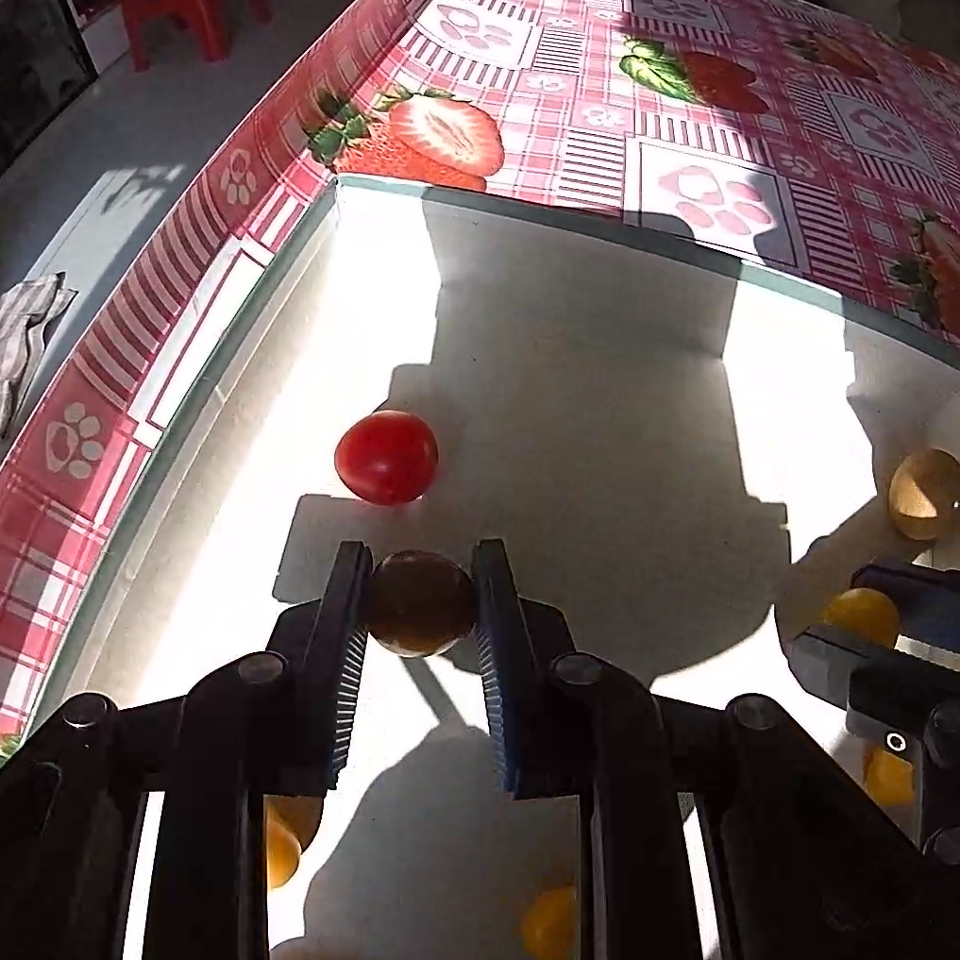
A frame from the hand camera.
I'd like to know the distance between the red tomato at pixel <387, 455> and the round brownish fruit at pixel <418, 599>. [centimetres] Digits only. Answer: 3.4
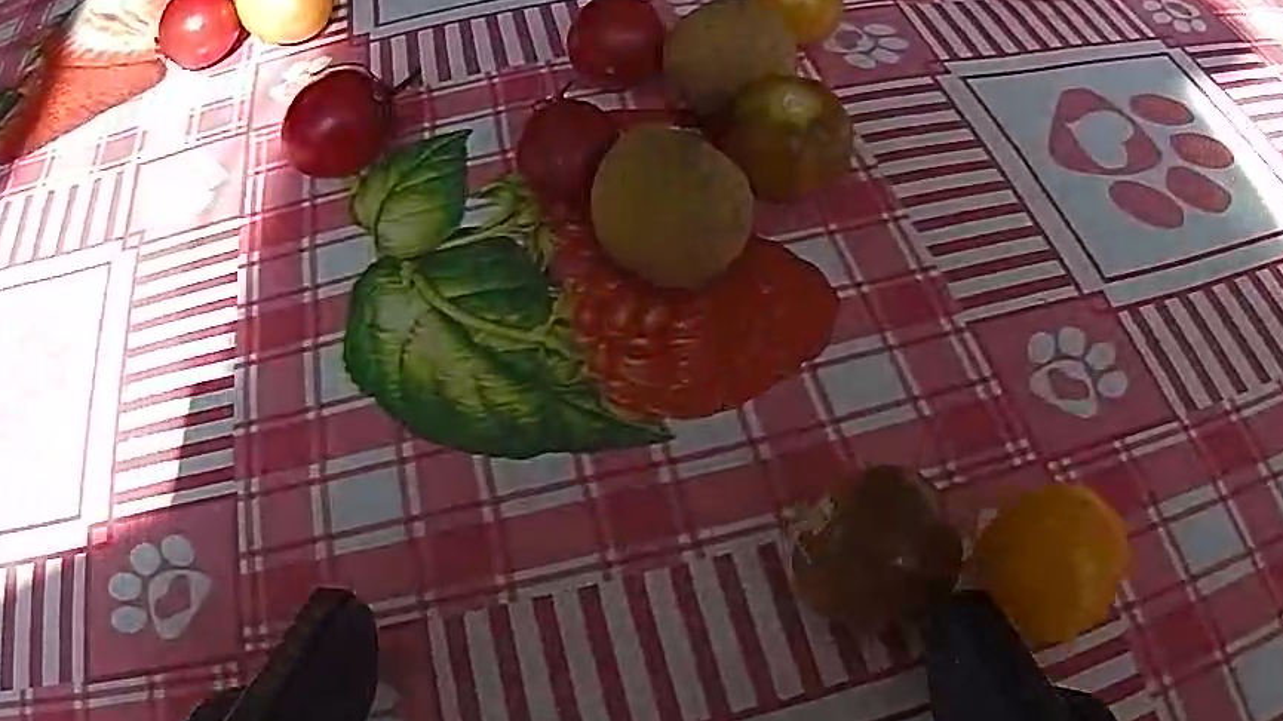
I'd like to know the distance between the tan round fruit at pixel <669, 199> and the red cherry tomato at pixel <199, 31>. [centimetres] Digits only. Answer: 13.6
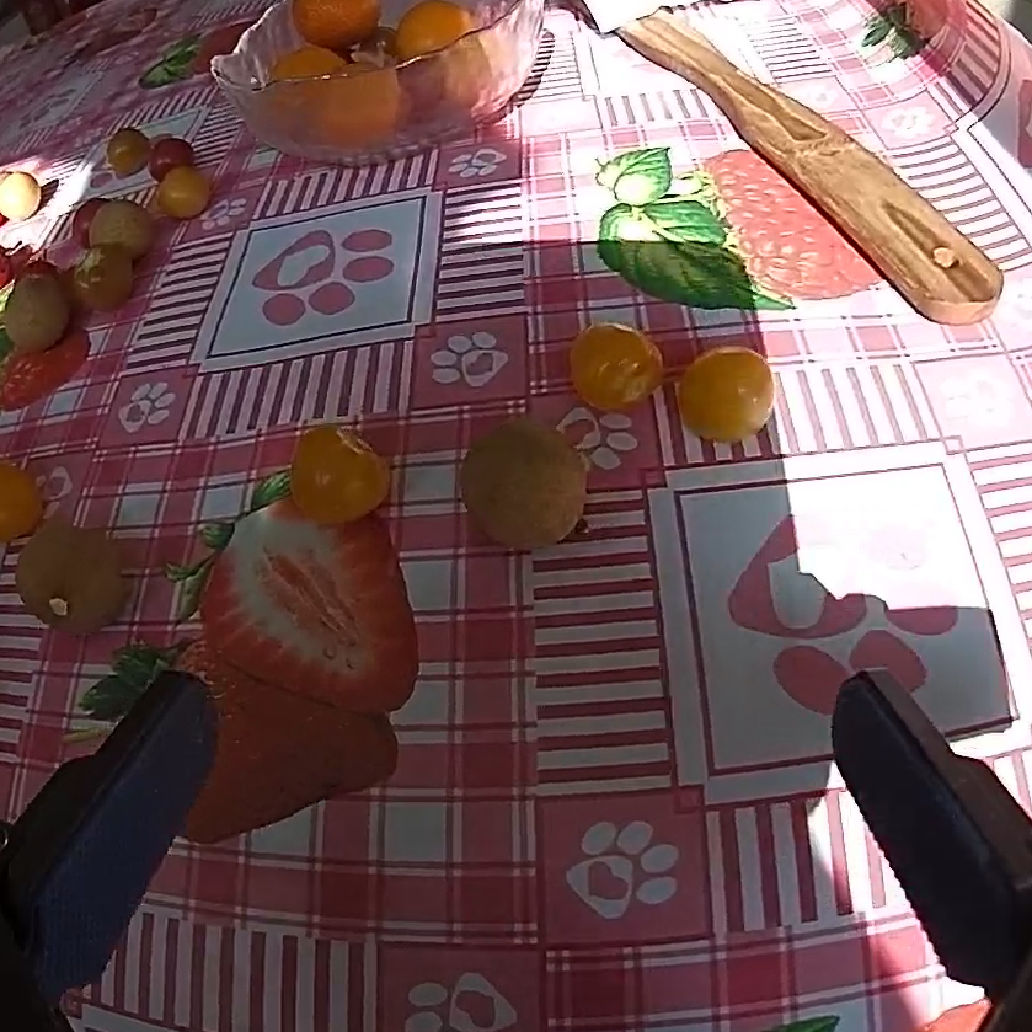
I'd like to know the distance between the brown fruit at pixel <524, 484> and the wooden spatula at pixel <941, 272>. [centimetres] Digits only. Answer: 12.6
